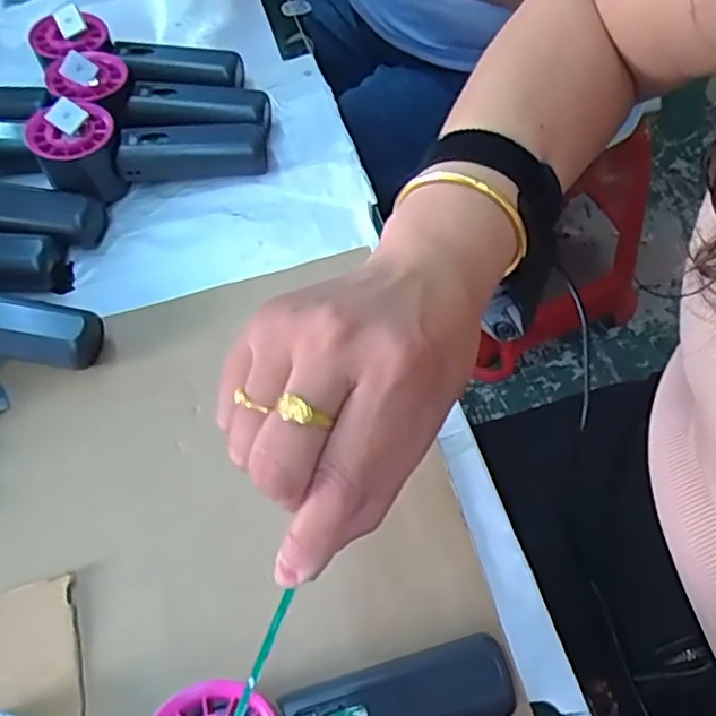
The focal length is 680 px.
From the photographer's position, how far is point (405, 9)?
721mm

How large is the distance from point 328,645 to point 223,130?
36.1 cm

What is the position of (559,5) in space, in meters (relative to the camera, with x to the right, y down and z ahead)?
(0.102, -0.178, 0.337)

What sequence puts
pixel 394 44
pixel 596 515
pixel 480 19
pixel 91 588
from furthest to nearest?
pixel 394 44 → pixel 480 19 → pixel 596 515 → pixel 91 588

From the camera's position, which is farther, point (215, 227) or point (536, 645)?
point (215, 227)

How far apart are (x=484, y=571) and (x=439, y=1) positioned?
1.887 ft

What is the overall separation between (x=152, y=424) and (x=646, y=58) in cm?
33.8

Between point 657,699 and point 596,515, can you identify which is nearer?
point 657,699

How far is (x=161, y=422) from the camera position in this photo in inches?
16.62

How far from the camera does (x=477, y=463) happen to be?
1.260 feet

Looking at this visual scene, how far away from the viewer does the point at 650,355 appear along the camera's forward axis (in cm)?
120.7

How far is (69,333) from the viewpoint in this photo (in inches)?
16.75

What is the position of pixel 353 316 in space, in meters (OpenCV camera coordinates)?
(-0.001, -0.014, 0.233)

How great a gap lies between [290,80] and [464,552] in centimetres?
41.5

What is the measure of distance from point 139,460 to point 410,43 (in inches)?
22.18

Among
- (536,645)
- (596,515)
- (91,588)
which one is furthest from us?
(596,515)

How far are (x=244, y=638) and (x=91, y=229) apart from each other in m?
0.297

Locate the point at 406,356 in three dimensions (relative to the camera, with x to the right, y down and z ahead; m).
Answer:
(0.016, 0.000, 0.225)

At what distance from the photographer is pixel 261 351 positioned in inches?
9.76

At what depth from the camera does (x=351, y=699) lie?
0.299 meters

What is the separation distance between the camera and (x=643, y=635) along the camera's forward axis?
38.9 centimetres

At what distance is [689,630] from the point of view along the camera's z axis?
0.368 metres

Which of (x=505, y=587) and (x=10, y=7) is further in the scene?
(x=10, y=7)
